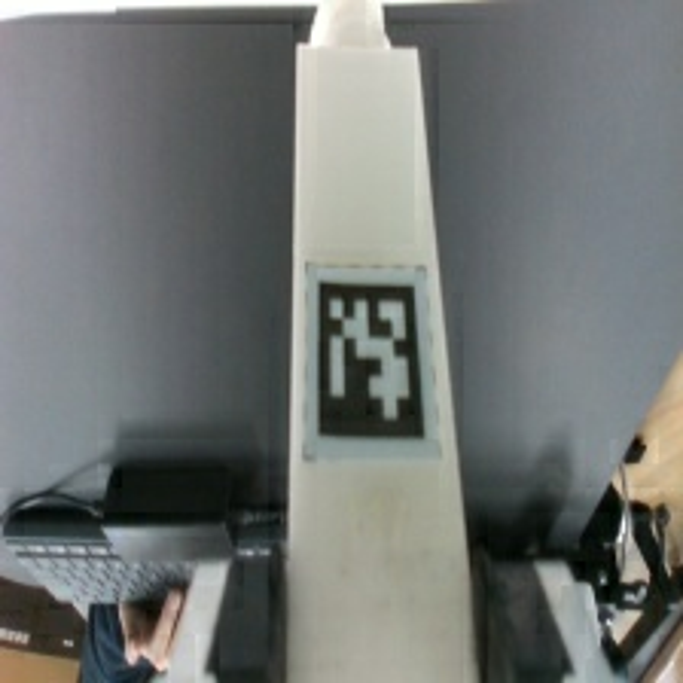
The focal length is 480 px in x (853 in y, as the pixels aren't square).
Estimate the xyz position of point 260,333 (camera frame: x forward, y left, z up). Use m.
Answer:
(0.351, 0.063, 0.001)

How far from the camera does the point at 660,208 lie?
290 millimetres

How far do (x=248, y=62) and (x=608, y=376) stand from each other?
0.306 meters

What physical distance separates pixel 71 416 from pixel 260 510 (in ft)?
0.567

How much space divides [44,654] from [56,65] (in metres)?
3.603

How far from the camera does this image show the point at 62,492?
479 millimetres

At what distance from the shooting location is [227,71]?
0.799 feet

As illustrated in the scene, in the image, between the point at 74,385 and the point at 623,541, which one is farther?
the point at 623,541

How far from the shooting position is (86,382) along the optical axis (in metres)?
0.383

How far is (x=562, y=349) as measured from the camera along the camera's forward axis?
361 mm

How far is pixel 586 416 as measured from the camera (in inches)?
16.15

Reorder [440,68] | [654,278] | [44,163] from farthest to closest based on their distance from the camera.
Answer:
[654,278]
[44,163]
[440,68]

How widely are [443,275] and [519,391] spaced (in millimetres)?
114

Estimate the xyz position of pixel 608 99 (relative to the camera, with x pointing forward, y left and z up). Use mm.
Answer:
(252, -137, 70)

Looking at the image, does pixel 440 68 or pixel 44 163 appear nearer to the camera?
pixel 440 68

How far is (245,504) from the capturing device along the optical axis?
1.585 ft

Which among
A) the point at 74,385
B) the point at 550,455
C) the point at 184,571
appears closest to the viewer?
the point at 74,385

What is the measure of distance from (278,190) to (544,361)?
0.714ft

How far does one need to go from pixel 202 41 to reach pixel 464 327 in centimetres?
20.7

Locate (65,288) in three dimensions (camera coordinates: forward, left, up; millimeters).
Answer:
(326, 189, 18)

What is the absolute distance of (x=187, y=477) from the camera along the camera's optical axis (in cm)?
45.0

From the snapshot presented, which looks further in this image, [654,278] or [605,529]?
[605,529]

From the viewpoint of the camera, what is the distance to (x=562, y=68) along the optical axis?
9.57 inches
